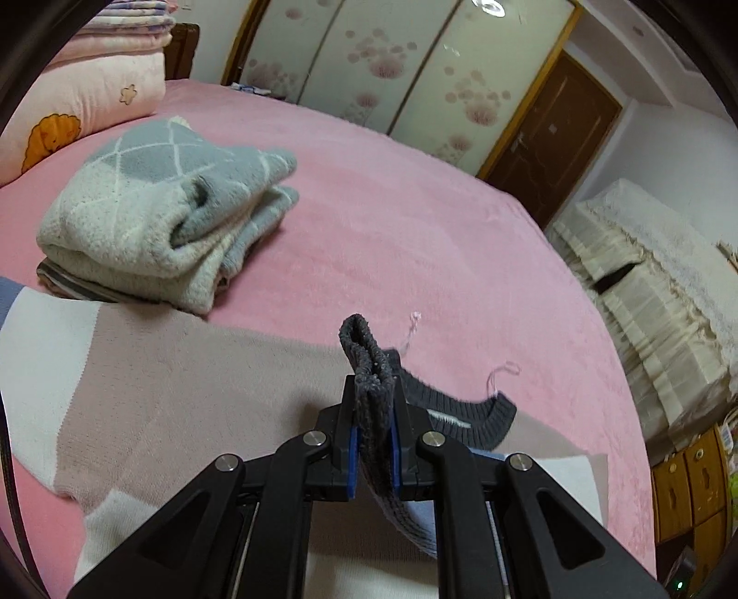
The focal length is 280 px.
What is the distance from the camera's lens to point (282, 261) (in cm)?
30.7

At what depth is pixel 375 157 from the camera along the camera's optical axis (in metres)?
0.784

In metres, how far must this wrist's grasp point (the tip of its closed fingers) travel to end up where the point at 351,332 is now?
0.028

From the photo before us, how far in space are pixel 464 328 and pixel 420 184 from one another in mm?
547

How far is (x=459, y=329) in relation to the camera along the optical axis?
334mm

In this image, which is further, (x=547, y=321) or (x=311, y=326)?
(x=547, y=321)

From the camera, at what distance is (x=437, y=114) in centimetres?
154.9

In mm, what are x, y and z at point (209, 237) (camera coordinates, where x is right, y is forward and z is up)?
(-117, 183, 57)

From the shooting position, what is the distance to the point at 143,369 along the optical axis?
0.150 metres

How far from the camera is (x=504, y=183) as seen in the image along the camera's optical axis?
7.576 feet

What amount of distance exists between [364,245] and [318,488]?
13.86 inches

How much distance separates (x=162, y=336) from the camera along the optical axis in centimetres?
16.6

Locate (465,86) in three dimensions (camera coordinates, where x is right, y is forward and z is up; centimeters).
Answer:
(65.8, 136.2, 151.8)

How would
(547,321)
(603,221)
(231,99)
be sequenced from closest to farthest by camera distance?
(547,321), (231,99), (603,221)

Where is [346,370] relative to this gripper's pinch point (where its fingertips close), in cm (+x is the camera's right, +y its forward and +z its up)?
(-1.6, 9.1, -1.0)

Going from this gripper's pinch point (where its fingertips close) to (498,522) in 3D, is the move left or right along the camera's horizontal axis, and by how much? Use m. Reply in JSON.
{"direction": "right", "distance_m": 0.034}

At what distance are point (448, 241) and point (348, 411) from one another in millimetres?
477

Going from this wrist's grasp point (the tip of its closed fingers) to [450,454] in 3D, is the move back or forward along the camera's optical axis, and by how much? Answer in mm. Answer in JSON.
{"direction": "back", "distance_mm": 65}

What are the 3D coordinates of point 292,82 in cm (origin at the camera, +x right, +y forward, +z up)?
(-53.6, 148.5, 165.9)

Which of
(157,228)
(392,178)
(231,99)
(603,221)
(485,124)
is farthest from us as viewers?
(485,124)

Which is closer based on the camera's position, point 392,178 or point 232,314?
point 232,314

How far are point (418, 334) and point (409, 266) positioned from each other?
0.123 m

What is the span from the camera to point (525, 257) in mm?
645

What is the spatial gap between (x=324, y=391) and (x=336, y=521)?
3.75 inches

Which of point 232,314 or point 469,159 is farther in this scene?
point 469,159

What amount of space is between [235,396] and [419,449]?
0.146 meters

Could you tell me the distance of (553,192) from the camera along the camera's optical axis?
2.233 meters
